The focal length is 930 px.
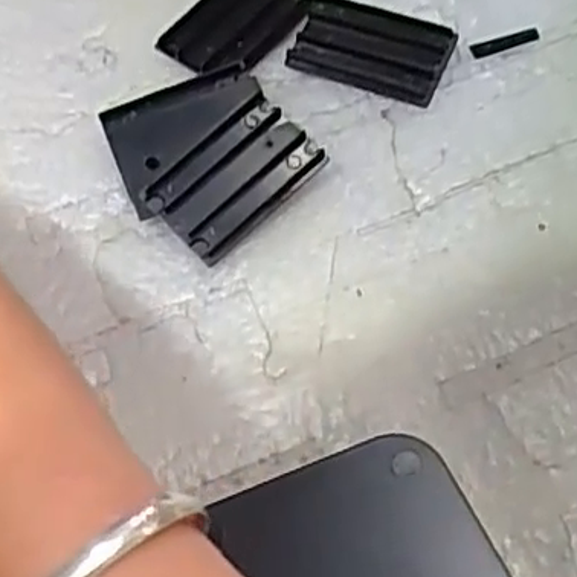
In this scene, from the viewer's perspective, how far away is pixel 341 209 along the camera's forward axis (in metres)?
0.317

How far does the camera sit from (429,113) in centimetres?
33.6

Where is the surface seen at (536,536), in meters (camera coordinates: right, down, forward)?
(0.070, 0.070, 0.259)

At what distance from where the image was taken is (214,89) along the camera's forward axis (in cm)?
32.7

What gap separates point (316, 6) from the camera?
35.5 centimetres

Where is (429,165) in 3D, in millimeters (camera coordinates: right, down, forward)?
(49, -42, 324)

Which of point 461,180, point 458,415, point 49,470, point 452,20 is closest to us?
point 49,470

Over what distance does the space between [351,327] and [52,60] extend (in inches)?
6.26

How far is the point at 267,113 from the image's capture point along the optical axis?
320 millimetres

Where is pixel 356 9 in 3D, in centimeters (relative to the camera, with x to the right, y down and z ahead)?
(2.5, -10.2, 34.8)

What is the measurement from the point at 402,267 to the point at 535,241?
44 mm

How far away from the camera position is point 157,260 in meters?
0.312

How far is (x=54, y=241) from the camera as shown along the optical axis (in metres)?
0.319

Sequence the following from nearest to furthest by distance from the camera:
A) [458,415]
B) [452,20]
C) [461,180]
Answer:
[458,415]
[461,180]
[452,20]

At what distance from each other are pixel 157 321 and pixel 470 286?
10.2cm

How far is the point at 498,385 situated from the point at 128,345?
4.61 inches

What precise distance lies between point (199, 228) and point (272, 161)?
0.034 meters

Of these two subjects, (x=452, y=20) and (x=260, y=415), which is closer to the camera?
(x=260, y=415)

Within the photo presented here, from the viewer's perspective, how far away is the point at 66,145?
1.106ft

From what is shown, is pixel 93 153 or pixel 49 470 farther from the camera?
pixel 93 153

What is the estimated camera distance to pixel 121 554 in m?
0.169

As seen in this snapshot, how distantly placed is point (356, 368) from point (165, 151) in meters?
0.100

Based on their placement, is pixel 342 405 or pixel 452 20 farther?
pixel 452 20
